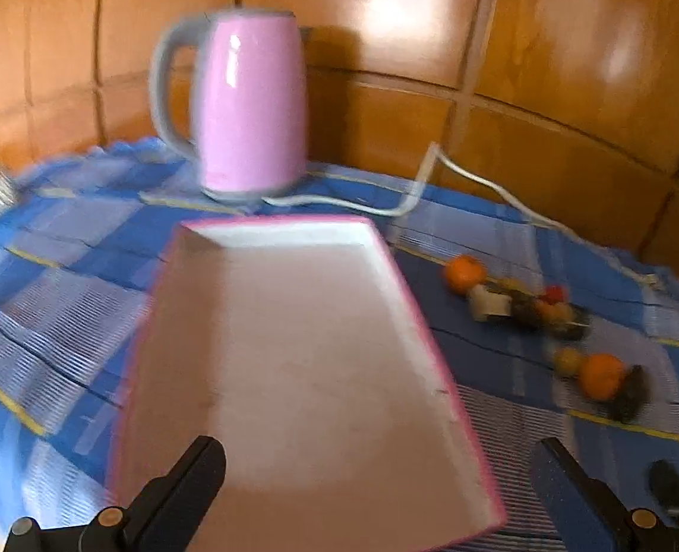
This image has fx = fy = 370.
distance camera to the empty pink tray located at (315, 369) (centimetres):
23.9
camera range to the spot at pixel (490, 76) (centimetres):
44.5
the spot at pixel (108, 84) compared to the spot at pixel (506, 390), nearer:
spot at pixel (506, 390)
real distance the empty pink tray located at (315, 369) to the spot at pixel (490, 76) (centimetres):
47.5
